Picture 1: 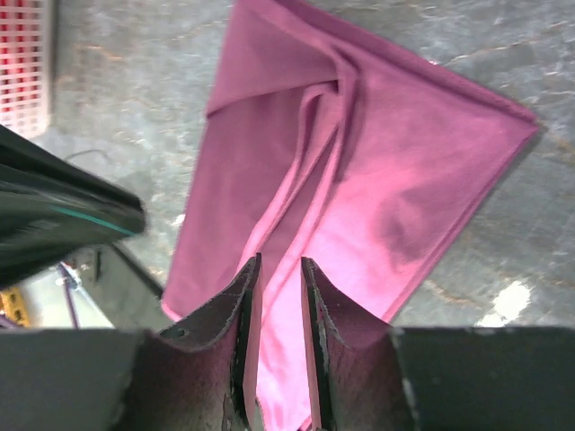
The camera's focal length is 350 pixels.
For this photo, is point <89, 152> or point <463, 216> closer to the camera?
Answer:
Point <463, 216>.
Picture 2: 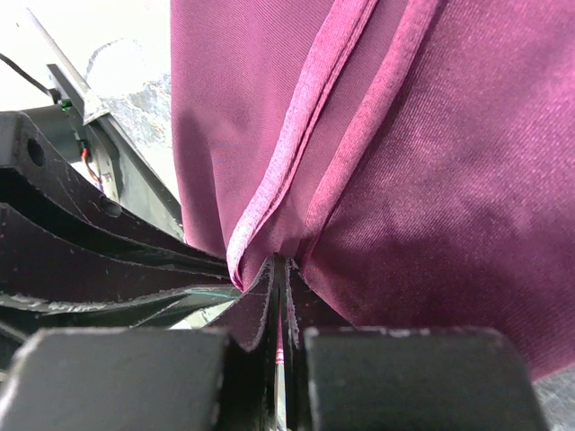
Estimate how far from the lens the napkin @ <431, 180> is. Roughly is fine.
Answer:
3 inches.
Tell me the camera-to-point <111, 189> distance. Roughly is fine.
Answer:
14 inches.
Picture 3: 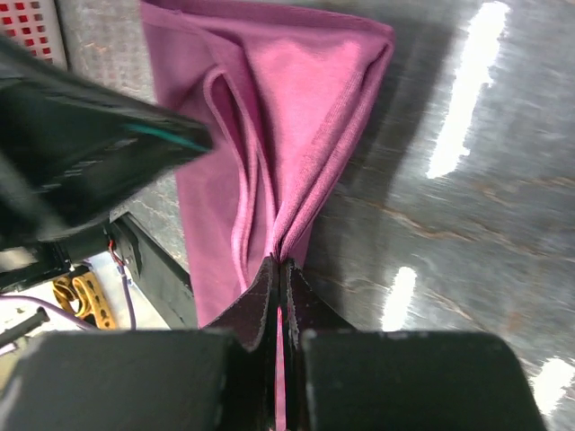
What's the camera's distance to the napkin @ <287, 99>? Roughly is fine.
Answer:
6 inches.
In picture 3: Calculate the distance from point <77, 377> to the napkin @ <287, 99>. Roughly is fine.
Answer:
5 inches.
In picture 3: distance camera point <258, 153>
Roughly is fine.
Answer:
7 inches.
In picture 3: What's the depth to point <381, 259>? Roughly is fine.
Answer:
6 inches.
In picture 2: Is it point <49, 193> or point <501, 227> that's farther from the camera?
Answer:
Point <49, 193>.
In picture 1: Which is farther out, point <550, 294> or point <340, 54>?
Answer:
Point <340, 54>.
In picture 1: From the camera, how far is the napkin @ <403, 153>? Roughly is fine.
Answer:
6 inches.
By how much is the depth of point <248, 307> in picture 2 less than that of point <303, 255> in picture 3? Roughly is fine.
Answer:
4 inches.
